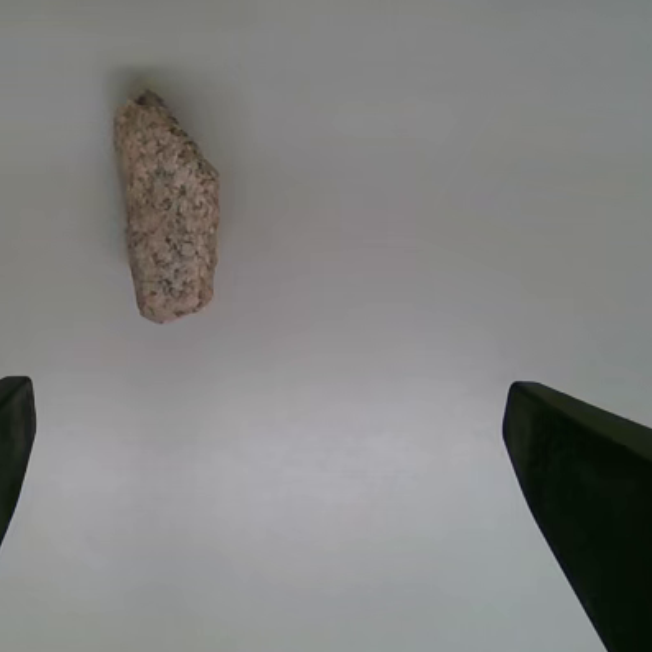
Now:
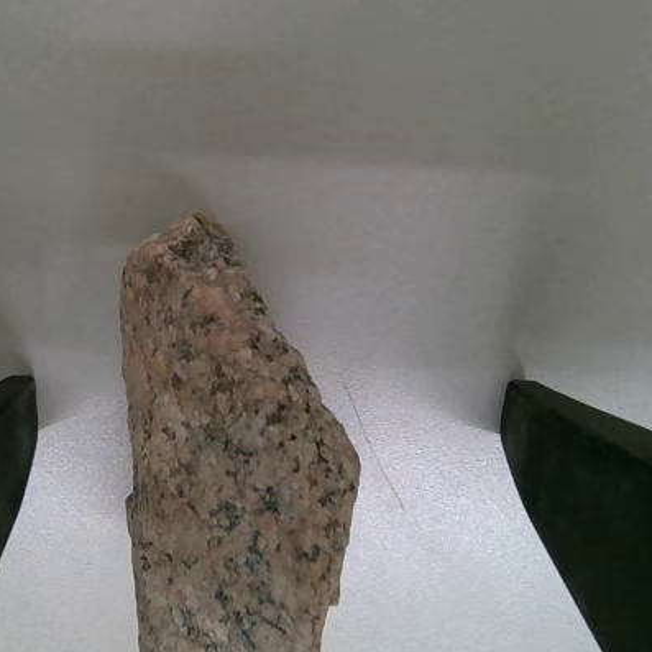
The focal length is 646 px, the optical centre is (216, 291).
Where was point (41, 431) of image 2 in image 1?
[77, 214]
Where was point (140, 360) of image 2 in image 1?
[125, 153]
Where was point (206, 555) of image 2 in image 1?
[159, 226]
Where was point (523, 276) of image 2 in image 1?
[309, 112]
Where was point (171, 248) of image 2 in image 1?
[134, 101]
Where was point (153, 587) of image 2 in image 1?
[139, 252]
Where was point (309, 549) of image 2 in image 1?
[199, 206]
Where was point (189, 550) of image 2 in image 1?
[152, 225]
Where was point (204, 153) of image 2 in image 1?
[147, 62]
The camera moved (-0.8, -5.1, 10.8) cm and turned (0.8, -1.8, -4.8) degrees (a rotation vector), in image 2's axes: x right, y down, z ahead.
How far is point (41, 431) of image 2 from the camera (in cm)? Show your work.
Same point in image 1: (77, 214)
Lens distortion: small
Without the rotation = (77, 214) rotated by (-0.8, 1.8, 4.8) degrees = (105, 213)
Disparity in y = 213 - 431 = -218 px
Pixels from centre = 213 - 291 = -78 px
Depth = (focal length · move down - pixels from centre · move ahead) / disparity = (646 · (-5.1) - (-78) · 10.8) / (-218) = (-3294.6 - (-842.4)) / (-218) = -2452.2 / (-218) = 11.2 cm
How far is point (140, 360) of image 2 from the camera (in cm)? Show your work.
Same point in image 1: (125, 153)
Lens distortion: small
Without the rotation = (125, 153) rotated by (-0.8, 1.8, 4.8) degrees = (157, 157)
Disparity in y = 157 - 360 = -203 px
Pixels from centre = 157 - 291 = -134 px
Depth = (focal length · move down - pixels from centre · move ahead) / disparity = (646 · (-5.1) - (-134) · 10.8) / (-203) = (-3294.6 - (-1447.2)) / (-203) = -1847.4 / (-203) = 9.1 cm
